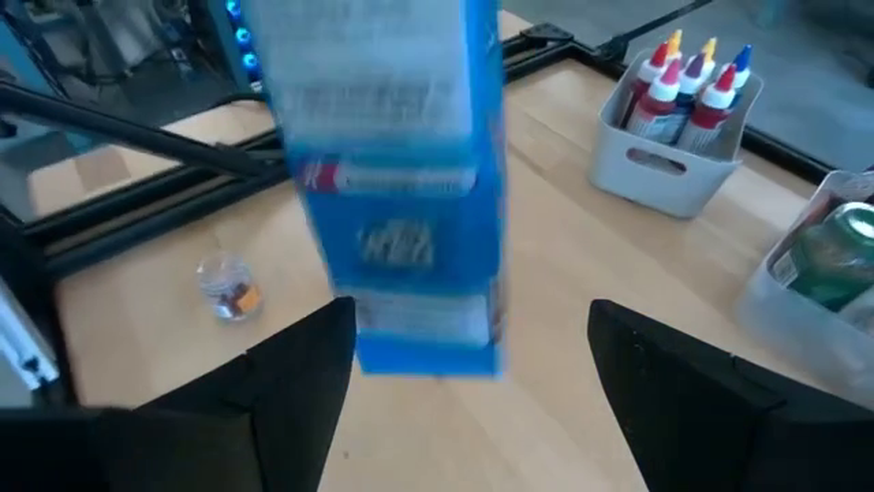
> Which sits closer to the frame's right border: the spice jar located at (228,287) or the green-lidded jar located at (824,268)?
The green-lidded jar.
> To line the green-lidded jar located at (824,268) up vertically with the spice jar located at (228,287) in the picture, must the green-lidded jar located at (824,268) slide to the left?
Yes.
